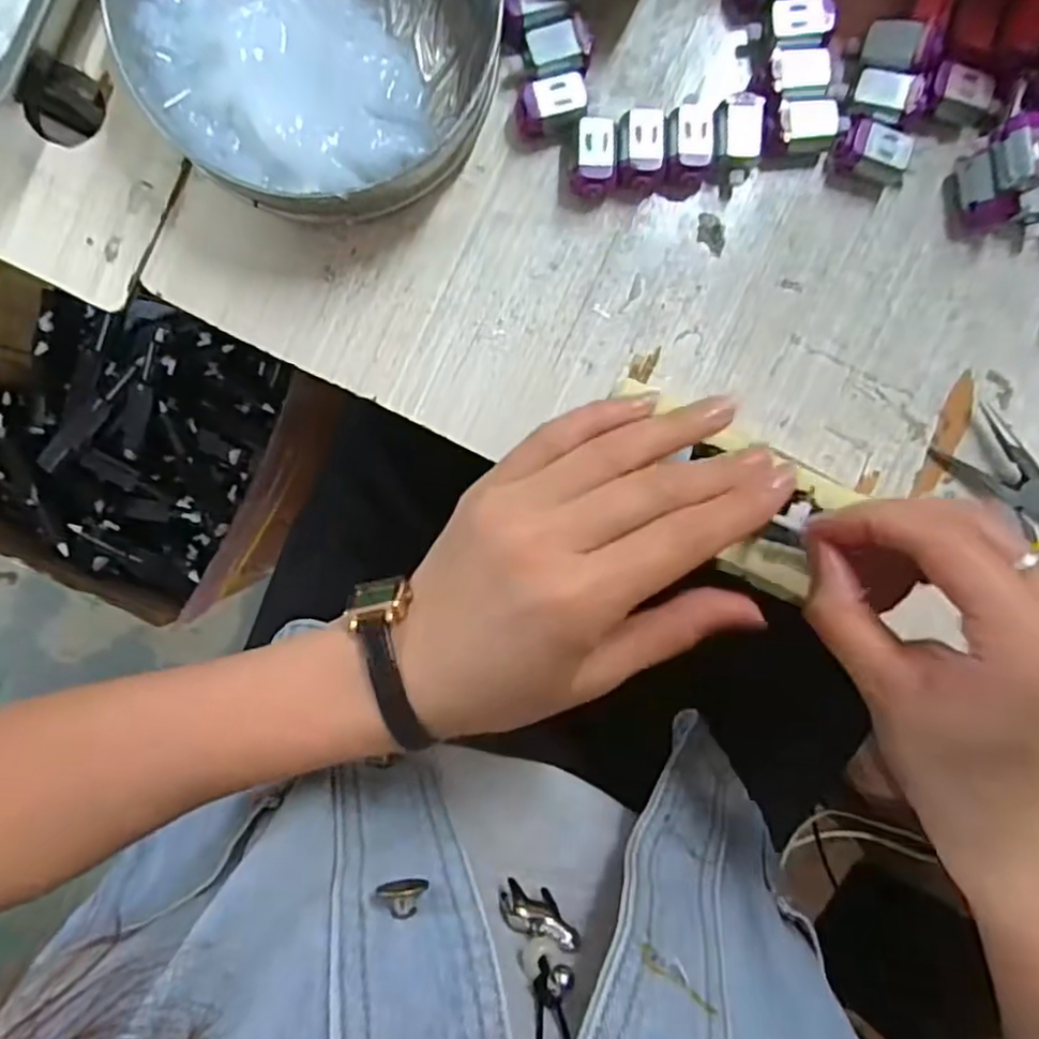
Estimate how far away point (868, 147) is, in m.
0.29
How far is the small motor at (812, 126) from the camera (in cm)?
29.7
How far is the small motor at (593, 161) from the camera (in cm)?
29.5
